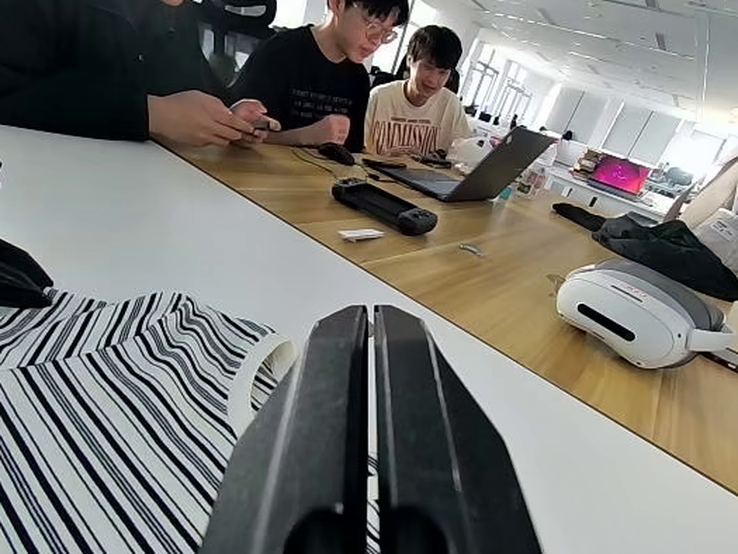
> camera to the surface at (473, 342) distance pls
48.5 centimeters
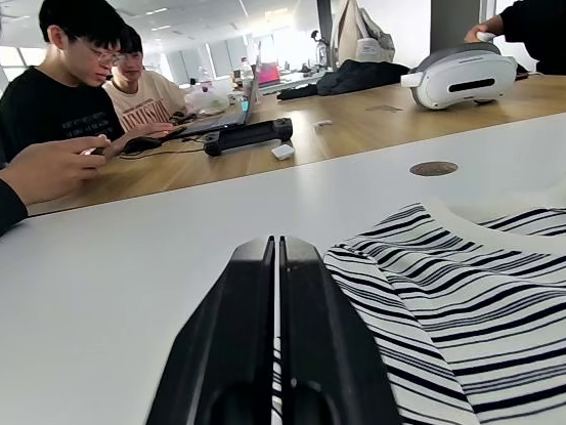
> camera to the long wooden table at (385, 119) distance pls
62.3 centimeters
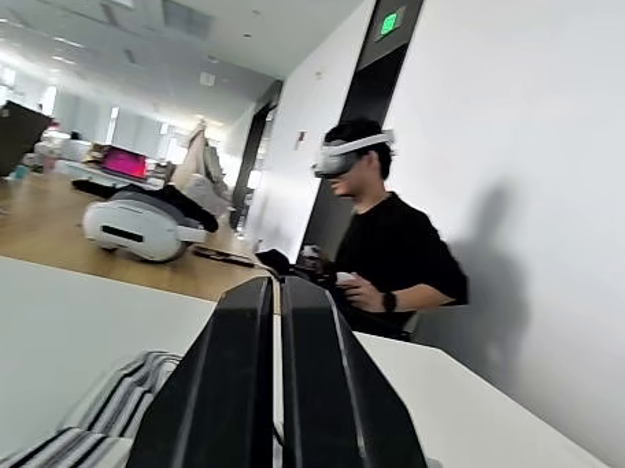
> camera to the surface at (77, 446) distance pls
22.1 centimeters
